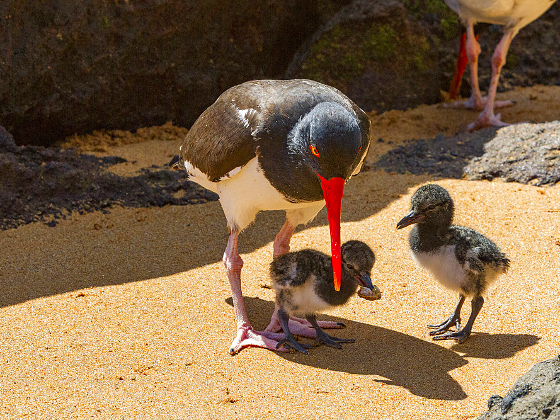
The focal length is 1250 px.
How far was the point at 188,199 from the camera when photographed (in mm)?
13740

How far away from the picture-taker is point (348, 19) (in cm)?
1867

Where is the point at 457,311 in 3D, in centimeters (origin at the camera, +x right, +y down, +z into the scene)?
(126, 72, 886)

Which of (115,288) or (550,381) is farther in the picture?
(115,288)

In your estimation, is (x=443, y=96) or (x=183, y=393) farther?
(x=443, y=96)

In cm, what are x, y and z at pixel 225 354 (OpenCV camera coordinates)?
(-37, 98, 850)

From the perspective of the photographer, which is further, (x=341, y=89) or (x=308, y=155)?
(x=341, y=89)

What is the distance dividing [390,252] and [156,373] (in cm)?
363

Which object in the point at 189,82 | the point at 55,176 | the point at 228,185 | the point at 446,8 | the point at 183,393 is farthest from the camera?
the point at 446,8

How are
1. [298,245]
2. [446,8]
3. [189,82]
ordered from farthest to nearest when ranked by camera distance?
[446,8] → [189,82] → [298,245]

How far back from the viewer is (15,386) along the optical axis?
7.56 m

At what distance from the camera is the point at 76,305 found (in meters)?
9.57

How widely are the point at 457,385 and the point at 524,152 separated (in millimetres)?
7135

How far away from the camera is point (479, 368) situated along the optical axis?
25.9ft

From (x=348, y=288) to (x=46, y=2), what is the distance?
26.1ft

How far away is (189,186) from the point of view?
564 inches

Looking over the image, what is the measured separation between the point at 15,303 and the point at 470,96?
1096 centimetres

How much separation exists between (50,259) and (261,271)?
1.90m

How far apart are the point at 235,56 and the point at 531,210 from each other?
23.8 ft

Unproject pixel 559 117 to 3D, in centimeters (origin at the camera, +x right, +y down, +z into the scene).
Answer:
(388, -129, 1734)

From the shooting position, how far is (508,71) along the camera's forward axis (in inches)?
843

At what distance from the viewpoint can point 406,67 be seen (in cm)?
1908

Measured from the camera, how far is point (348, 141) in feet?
24.2
